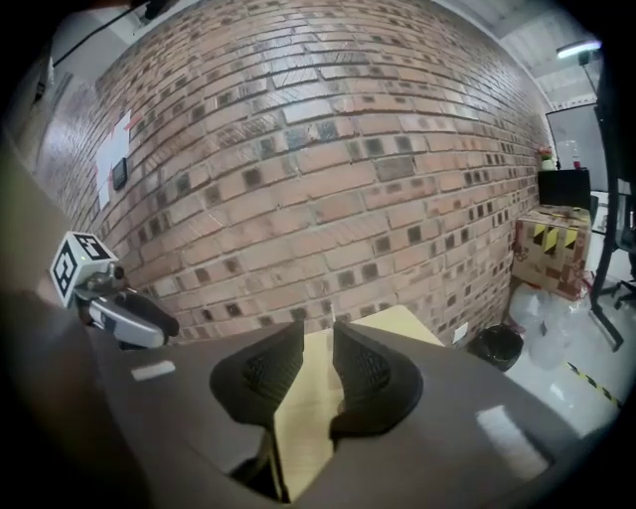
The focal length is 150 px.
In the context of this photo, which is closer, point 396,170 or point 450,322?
point 396,170

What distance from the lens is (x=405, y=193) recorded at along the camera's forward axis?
33.9 cm

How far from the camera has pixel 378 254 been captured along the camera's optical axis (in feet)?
1.212

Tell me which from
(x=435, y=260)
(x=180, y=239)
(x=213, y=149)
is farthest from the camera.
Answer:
(x=435, y=260)

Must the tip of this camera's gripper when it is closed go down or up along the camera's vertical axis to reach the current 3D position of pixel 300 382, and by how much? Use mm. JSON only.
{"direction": "down", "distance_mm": 234}

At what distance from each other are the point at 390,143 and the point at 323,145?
0.169 meters

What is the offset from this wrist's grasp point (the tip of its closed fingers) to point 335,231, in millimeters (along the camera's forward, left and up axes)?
(241, -49, 94)

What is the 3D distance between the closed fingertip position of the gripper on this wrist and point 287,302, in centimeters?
29.8

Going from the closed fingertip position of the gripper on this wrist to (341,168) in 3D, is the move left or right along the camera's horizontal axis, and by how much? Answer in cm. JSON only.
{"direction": "right", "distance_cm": 6.1}

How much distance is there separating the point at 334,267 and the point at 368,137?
13.01 inches

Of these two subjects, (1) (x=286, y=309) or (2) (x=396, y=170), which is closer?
(2) (x=396, y=170)

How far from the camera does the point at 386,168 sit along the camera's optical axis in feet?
1.058

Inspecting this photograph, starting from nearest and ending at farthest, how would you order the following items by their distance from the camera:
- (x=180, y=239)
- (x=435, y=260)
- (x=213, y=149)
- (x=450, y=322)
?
(x=213, y=149)
(x=180, y=239)
(x=435, y=260)
(x=450, y=322)

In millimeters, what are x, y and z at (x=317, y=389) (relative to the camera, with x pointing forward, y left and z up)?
(237, 0, -281)

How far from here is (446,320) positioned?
1.492ft

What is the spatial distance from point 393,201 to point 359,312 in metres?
0.315

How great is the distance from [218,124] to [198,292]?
45.4 cm

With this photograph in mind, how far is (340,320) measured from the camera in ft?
1.328

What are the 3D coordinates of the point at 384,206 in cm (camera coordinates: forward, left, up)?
(34.3, -16.3, 10.4)

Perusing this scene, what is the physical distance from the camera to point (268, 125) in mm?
281

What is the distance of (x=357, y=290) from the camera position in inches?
15.26

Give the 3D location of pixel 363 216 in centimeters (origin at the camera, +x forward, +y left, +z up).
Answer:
(34.6, -10.9, 7.8)

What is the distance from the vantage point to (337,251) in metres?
0.359

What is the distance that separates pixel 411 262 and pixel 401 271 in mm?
39

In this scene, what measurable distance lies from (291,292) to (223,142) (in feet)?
1.347

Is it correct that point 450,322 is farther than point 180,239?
Yes

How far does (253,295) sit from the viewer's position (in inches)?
14.59
